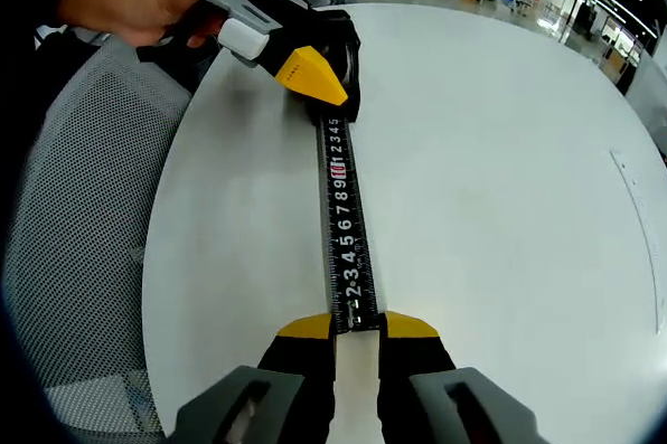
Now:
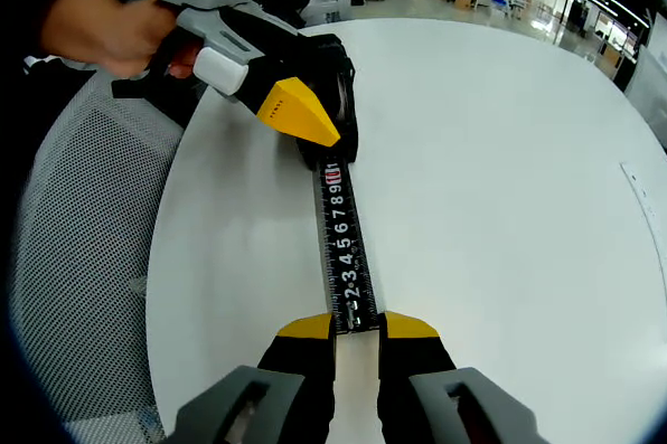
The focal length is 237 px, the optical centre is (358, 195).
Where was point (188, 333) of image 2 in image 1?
[184, 286]
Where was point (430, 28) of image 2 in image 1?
[434, 15]
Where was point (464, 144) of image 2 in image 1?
[460, 118]
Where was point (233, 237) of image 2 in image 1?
[236, 190]
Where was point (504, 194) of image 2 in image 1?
[495, 164]
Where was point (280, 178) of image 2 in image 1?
[285, 137]
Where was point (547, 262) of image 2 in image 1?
[537, 230]
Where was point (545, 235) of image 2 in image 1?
[535, 205]
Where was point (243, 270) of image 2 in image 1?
[245, 220]
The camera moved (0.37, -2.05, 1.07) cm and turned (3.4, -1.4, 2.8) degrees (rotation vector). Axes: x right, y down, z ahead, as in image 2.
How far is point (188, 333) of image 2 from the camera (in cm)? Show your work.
Same point in image 1: (184, 286)
Lens distortion: too large to triangulate
Depth by eye ≈ 11.5 cm
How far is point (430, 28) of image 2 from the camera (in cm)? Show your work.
Same point in image 1: (434, 15)
Lens distortion: too large to triangulate
Depth by eye ≈ 36.0 cm
